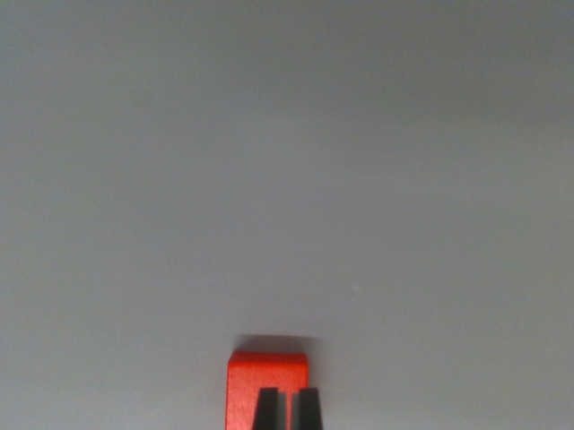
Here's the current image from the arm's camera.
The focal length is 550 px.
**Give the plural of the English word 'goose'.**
geese

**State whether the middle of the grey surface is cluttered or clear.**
clear

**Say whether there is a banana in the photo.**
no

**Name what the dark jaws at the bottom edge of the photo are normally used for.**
gripping objects

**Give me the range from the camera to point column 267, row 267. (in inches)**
12.6 inches

